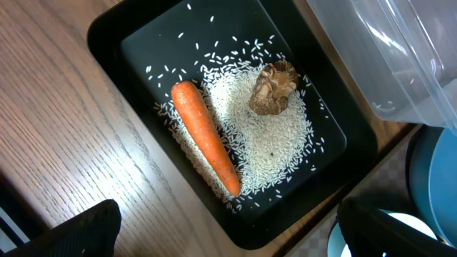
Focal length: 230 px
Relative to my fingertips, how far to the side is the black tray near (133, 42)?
Roughly 10.2 cm to the left.
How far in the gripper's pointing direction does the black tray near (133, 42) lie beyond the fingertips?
18.9 cm in the pointing direction.
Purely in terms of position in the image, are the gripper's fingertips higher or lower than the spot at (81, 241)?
The gripper's fingertips are higher in the image.
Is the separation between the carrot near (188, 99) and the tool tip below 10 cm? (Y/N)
N
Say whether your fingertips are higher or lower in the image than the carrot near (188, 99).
In the image, the fingertips appear lower than the carrot near (188, 99).
